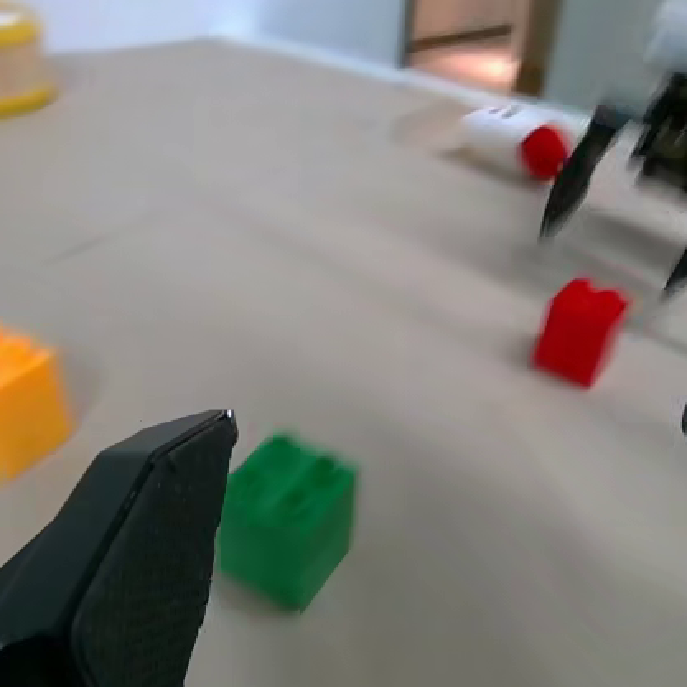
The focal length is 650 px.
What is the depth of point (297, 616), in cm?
19.8
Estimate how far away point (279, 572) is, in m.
0.191
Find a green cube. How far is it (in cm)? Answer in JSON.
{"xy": [285, 526], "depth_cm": 18.0}
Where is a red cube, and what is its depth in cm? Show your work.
Location: (587, 317)
Endpoints: (560, 376), (596, 289)
Apparent size = √((596 - 560)² + (376 - 289)²) = 94 px
Physical size ≈ 4.4 cm
Depth = focal length × physical size / apparent size = 650 × 4.4 / 94 = 30.4 cm
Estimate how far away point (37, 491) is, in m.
0.224
